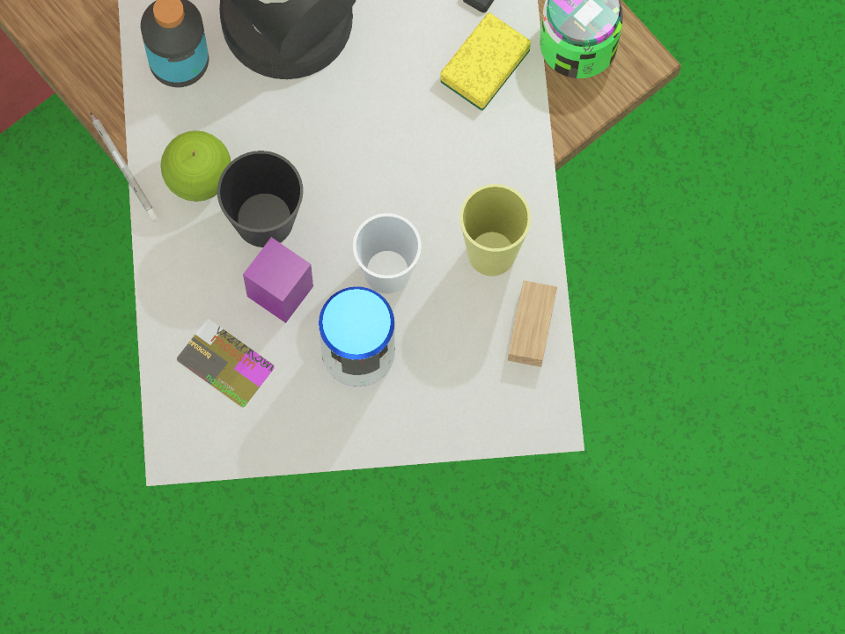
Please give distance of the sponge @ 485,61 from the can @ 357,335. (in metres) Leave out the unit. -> 0.35
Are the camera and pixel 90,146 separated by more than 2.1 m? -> Yes.
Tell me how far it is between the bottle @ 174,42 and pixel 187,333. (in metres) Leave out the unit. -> 0.29
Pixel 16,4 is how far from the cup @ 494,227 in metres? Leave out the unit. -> 0.56
